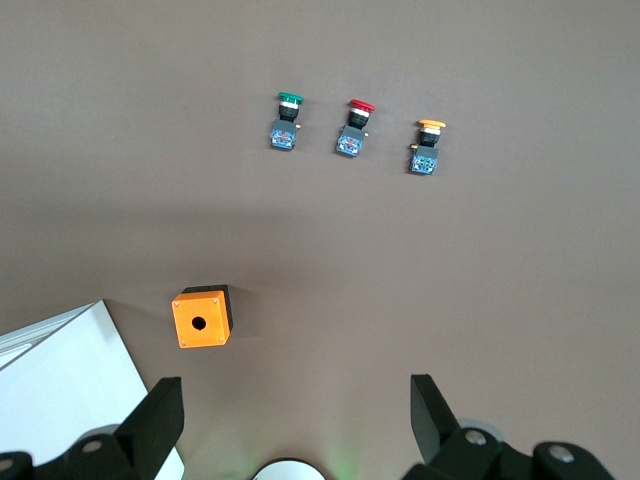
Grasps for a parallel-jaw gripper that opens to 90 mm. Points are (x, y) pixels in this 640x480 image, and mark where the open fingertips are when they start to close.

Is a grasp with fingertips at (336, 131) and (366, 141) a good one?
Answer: Yes

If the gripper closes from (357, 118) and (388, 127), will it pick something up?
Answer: No

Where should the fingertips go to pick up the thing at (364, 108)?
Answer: [[338, 122], [371, 135]]

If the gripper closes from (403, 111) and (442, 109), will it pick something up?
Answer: No

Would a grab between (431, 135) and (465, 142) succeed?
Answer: No

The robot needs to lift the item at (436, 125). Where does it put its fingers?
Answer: [[407, 143], [441, 151]]

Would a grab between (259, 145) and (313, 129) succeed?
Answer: Yes

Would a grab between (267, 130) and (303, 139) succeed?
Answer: Yes

